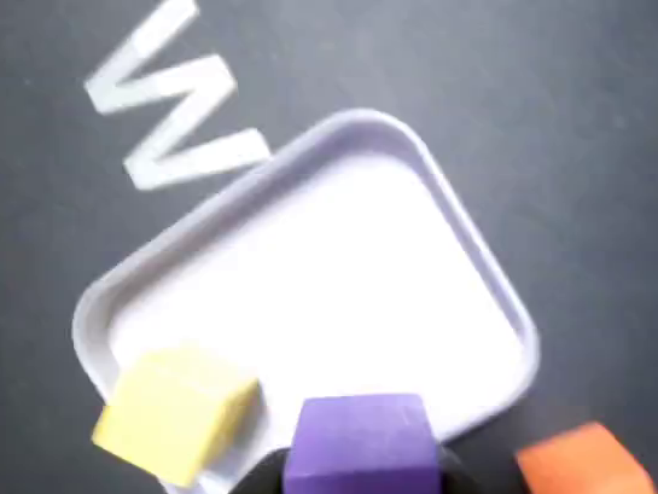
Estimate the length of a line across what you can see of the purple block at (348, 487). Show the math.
Actual size ≈ 3.2 cm
Endpoints: (284, 487), (438, 487)
Apparent size = 438 - 284 = 154 px
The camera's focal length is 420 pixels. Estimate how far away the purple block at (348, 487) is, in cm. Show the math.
Depth = focal length * actual size / apparent size = 420 * 3.2 / 154 = 8.7 cm
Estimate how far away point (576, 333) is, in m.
0.12
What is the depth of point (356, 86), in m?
0.11
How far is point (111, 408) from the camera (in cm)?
9.8
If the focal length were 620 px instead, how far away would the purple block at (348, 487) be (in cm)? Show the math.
Depth = focal length * actual size / apparent size = 620 * 3.2 / 154 = 12.9 cm
